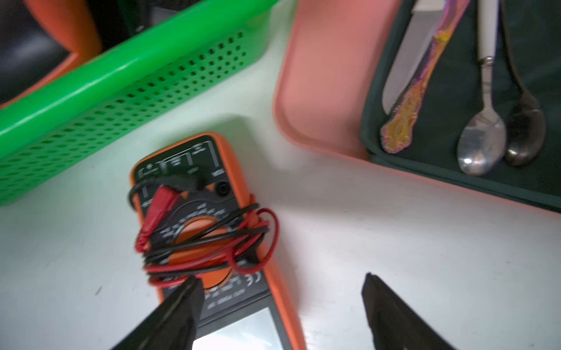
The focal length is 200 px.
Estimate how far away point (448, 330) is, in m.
0.166
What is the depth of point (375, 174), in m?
0.180
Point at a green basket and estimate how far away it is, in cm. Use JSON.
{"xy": [188, 41], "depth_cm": 9.1}
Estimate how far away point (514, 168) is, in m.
0.173
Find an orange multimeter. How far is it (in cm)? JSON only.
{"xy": [188, 180], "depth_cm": 13.0}
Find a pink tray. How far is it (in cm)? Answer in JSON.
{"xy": [339, 29], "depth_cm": 18.8}
